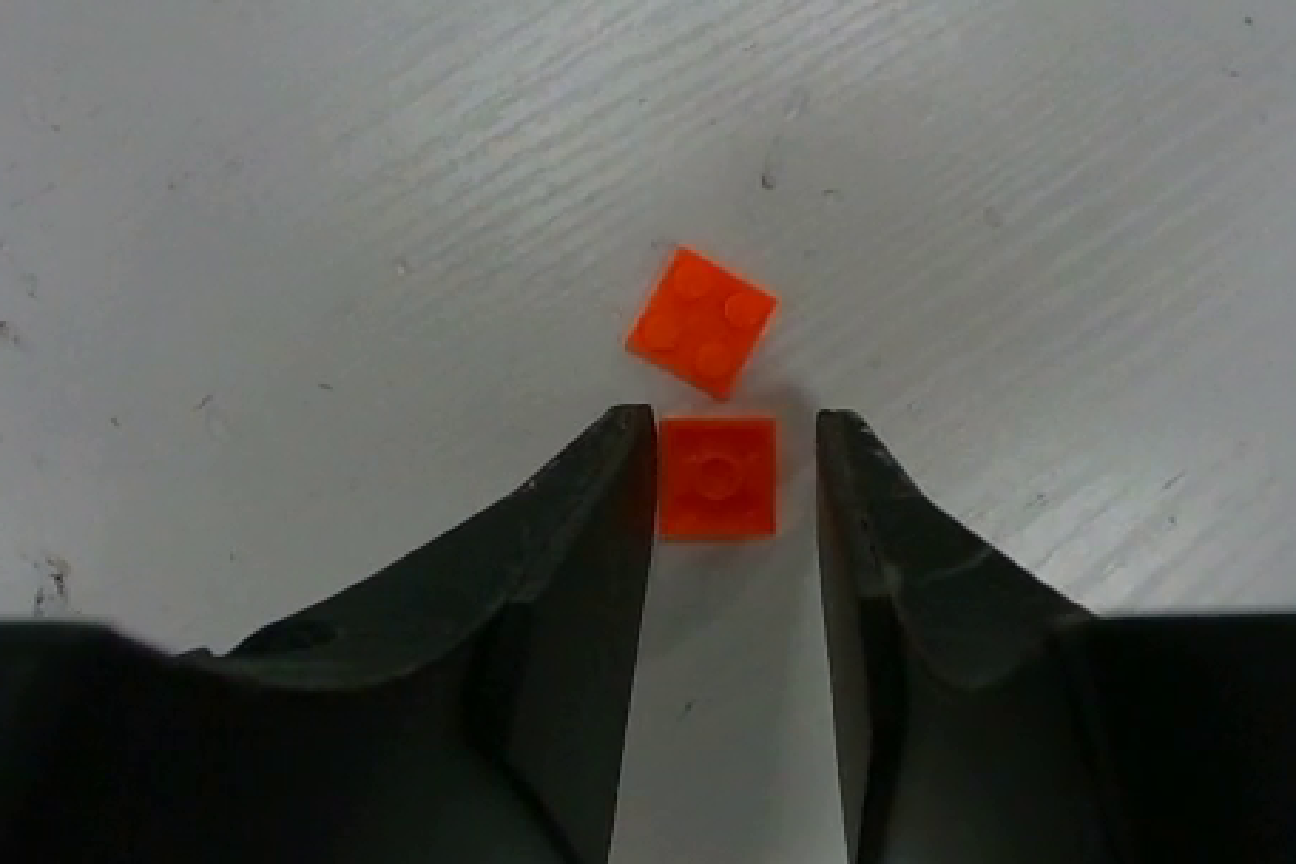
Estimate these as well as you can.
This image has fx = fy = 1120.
In this image, the depth of the small orange-red lego cube at (703, 325) is roughly 6 inches.
